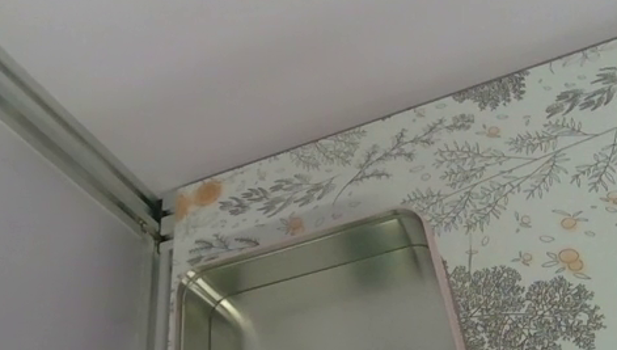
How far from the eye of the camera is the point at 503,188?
16.21 inches

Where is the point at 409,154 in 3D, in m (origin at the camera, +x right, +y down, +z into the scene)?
(0.079, -0.016, 0.460)

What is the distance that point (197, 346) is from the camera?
403mm

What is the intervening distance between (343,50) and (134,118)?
185 mm

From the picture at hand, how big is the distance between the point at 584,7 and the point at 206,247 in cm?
35.0

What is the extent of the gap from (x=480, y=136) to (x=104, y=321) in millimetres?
339

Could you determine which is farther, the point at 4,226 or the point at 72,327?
the point at 72,327

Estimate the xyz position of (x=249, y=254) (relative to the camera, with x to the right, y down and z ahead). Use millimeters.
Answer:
(-44, 59, 410)

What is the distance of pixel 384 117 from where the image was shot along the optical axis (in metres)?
0.504

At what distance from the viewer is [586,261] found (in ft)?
1.184

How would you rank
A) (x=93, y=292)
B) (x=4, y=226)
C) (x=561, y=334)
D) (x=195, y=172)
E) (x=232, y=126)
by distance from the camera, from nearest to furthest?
(x=561, y=334), (x=4, y=226), (x=93, y=292), (x=232, y=126), (x=195, y=172)

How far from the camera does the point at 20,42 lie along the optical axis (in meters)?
0.413

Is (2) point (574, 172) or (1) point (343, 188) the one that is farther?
(1) point (343, 188)

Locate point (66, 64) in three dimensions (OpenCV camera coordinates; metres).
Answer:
(-0.188, -0.085, 0.432)

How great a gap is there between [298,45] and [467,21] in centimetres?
12.8

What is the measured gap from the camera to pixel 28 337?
38.1 centimetres

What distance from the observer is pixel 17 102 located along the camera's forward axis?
16.80 inches

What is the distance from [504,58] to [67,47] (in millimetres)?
342

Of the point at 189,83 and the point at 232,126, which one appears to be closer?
the point at 189,83

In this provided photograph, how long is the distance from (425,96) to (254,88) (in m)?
0.145

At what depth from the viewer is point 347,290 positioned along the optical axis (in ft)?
1.358

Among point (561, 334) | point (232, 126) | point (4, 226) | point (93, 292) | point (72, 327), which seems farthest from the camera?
point (232, 126)

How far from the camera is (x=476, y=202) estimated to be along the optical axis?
41.3cm
